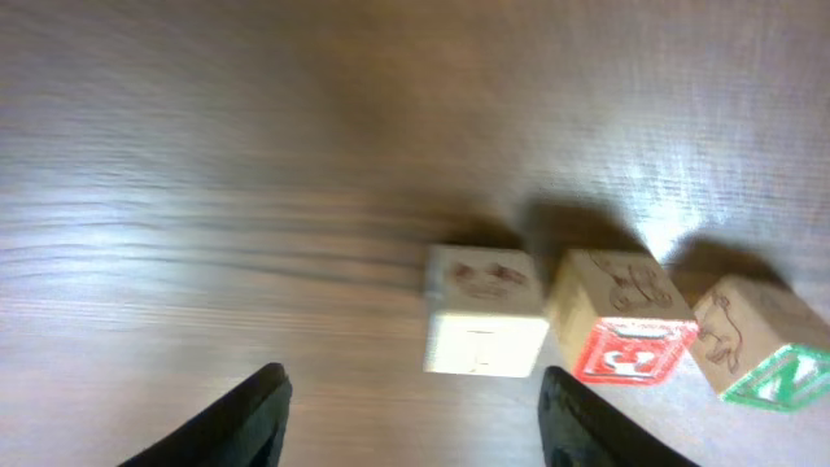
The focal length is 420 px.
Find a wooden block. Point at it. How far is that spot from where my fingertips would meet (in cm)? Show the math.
Where the fingertips would meet: pixel (410, 386), depth ≈ 9.5 cm
Wooden block: pixel (488, 322), depth ≈ 11.8 cm
Ahead = object depth - fingertip depth = 11.8 - 9.5 = 2.3 cm
Right of the fingertips ≈ 2.2 cm
Down from the fingertips ≈ -1.0 cm
Distance = sqrt(ahead^2 + right^2 + down^2) = sqrt(2.3^2 + 2.2^2 + (-1.0)^2) = 3.3 cm
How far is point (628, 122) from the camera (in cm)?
11.6
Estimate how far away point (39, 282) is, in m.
0.154
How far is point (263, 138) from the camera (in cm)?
12.0
